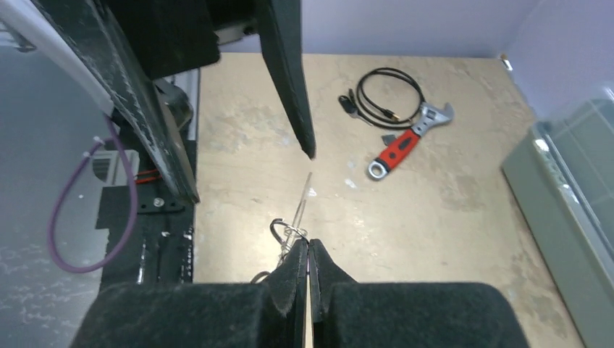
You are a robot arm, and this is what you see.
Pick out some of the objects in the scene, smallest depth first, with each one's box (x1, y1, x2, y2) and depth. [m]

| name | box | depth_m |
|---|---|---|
| black cable | [346, 67, 425, 130] | 0.614 |
| red adjustable wrench | [367, 102, 455, 181] | 0.618 |

